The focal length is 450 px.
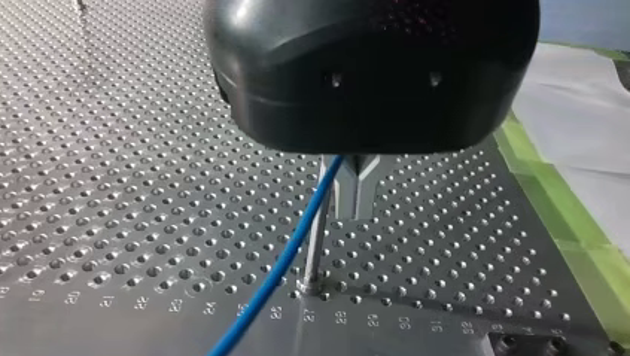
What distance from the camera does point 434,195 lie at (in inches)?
15.44

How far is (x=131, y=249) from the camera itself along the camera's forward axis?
0.306m

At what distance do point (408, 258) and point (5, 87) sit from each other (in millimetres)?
423

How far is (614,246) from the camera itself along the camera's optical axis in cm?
36.2

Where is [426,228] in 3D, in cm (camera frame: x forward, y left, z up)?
(35.3, -8.8, -4.0)

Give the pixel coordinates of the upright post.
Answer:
(313, 249)

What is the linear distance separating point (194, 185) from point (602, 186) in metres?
0.380

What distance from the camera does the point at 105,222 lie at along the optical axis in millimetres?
319

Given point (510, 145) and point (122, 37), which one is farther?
point (122, 37)

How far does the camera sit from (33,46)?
534 mm

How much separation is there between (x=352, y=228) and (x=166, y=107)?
23.9cm

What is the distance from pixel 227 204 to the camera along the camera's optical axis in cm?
35.0

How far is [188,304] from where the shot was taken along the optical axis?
272 millimetres

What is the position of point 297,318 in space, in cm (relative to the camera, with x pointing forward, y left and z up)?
(27.2, 1.1, -8.5)

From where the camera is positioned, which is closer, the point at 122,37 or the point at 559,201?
the point at 559,201

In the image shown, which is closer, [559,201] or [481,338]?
[481,338]

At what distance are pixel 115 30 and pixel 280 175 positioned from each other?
1.222 feet

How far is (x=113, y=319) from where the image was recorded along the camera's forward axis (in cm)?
25.8
